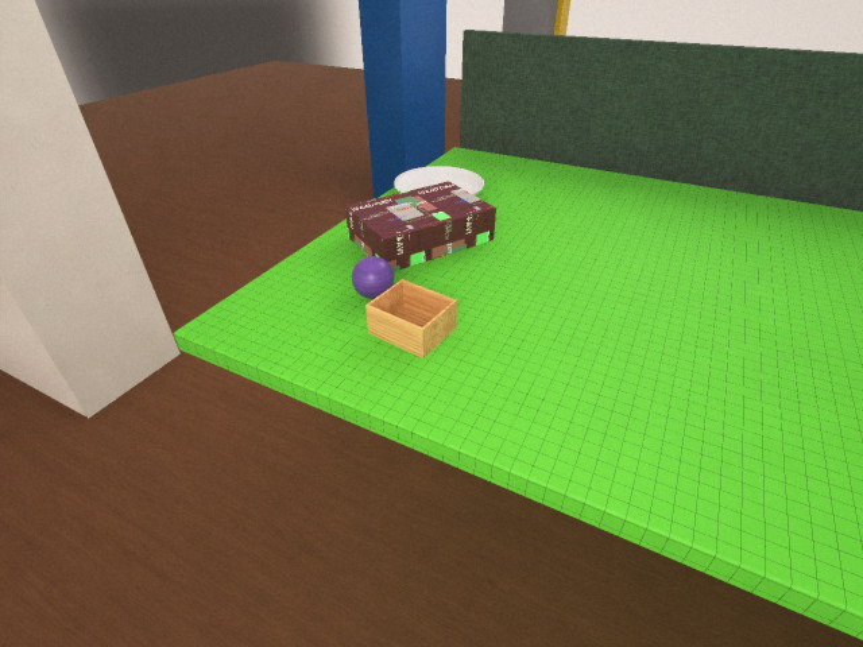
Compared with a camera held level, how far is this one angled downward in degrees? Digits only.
37
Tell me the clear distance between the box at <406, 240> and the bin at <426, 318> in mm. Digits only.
85
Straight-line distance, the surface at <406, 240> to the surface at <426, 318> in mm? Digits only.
141
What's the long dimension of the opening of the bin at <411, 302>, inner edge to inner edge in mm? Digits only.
77
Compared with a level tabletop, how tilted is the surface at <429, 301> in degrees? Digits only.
90
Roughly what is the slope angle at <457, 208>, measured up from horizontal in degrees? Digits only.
0
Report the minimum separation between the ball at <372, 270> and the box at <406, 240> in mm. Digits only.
29
